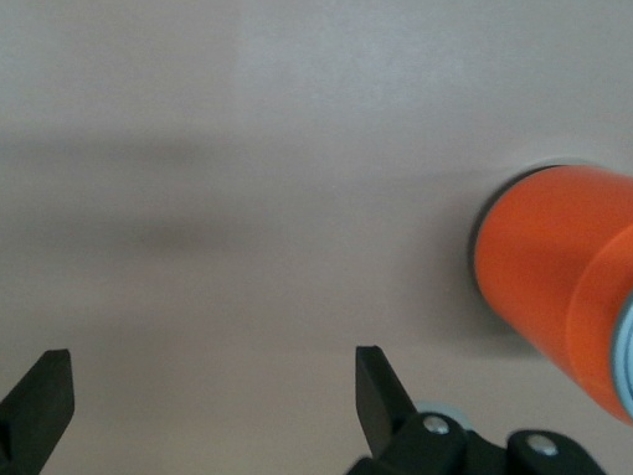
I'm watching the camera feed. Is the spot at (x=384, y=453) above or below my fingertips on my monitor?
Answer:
Below.
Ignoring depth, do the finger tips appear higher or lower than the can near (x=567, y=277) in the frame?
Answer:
Lower.
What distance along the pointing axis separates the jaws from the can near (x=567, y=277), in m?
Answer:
Approx. 0.182 m.
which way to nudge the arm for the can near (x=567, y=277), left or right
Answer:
Right.
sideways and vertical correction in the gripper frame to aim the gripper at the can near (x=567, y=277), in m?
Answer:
Right by 0.250 m, then down by 0.034 m.
